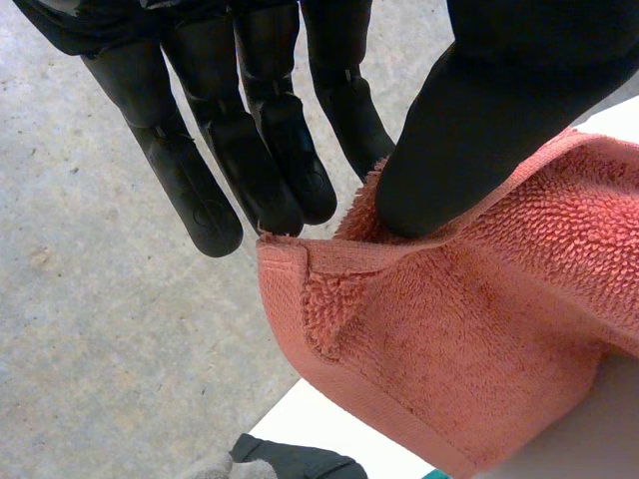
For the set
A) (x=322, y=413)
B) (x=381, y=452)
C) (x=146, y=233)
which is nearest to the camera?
(x=381, y=452)

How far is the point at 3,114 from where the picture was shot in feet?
1.866

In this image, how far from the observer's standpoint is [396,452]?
0.358m

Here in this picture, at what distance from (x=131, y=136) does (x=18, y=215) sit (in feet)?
0.651

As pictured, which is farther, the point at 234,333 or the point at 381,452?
the point at 234,333

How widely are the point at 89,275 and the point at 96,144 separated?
0.677 feet

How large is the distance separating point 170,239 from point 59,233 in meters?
0.155

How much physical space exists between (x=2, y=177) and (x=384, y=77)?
27.62 inches

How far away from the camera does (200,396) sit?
61.7cm

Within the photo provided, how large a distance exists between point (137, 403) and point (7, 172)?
0.388 meters

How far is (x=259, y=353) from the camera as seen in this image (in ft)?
2.159

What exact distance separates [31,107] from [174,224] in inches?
10.53

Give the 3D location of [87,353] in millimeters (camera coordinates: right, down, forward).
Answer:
(-341, 163, 569)

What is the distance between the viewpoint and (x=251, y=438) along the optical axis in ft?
1.483

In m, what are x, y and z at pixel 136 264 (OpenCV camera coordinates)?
(-0.287, 0.034, 0.608)

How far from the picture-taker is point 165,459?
0.588 m

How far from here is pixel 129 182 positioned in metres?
0.620

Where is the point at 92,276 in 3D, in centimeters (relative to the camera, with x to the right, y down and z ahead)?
(-34.2, 5.1, 58.4)

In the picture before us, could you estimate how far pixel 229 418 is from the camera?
628 mm

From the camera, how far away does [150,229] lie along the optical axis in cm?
62.2

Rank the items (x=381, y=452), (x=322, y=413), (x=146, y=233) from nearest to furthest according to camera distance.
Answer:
(x=381, y=452)
(x=322, y=413)
(x=146, y=233)

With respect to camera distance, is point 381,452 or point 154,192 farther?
point 154,192
